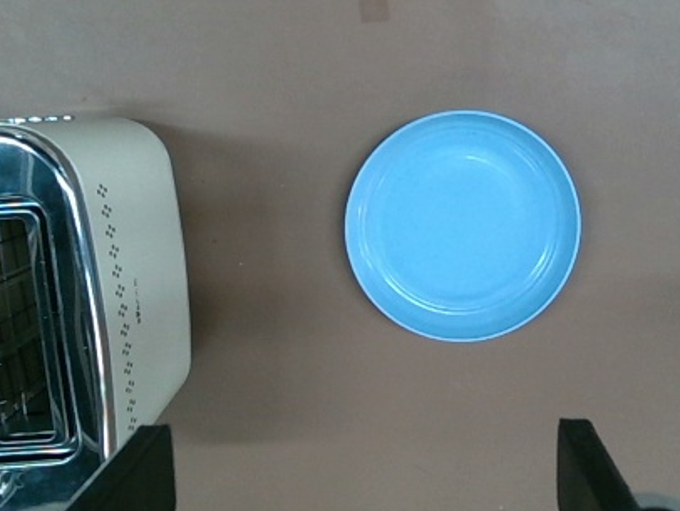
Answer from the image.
If the camera had to face away from the toaster, which way would it rotate, left or right?
right
Measuring the toaster's sideways offset from the gripper along the camera's right-to-left axis, is it positive or negative?
positive
